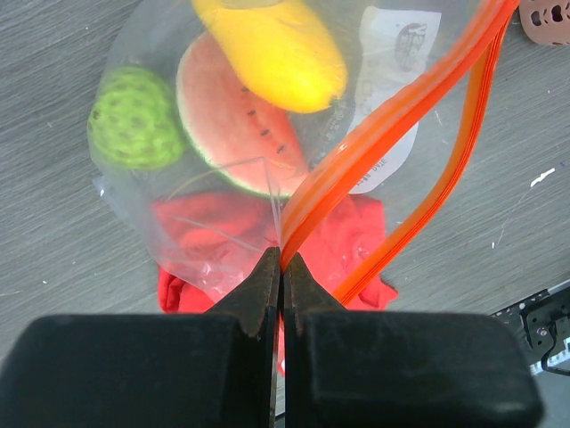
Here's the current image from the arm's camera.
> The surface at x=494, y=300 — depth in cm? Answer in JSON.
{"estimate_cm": 43.6}
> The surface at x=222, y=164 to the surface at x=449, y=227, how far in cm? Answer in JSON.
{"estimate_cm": 27.8}
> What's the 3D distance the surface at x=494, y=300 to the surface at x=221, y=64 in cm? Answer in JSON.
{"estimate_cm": 42.2}
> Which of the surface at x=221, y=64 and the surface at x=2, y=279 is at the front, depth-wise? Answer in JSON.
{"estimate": "surface at x=221, y=64"}
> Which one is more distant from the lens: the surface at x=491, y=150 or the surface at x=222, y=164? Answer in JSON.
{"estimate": "surface at x=491, y=150"}
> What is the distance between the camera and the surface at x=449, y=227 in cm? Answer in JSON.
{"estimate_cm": 39.3}
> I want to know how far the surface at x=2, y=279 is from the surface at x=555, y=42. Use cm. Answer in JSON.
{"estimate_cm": 57.3}
